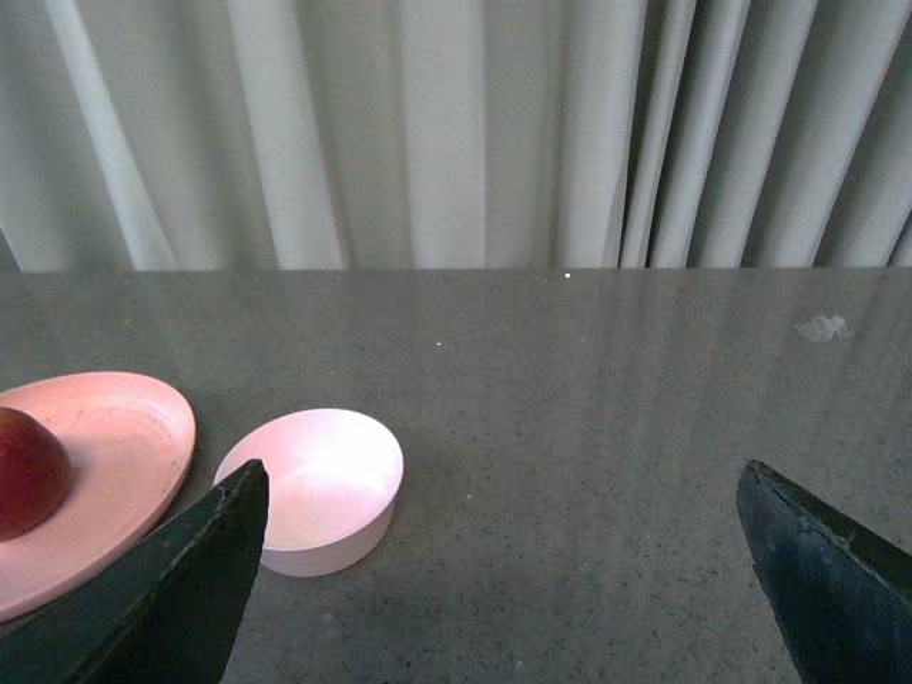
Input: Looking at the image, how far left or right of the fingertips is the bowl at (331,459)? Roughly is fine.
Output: 4 in to the left
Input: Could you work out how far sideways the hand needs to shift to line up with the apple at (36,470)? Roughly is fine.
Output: 11 in to the left
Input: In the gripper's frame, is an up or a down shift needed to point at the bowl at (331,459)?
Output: down
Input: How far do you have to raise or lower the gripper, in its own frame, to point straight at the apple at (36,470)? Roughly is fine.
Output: 7 in down
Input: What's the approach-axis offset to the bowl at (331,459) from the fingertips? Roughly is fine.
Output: 10 in
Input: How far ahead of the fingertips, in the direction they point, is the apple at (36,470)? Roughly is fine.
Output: 8 in
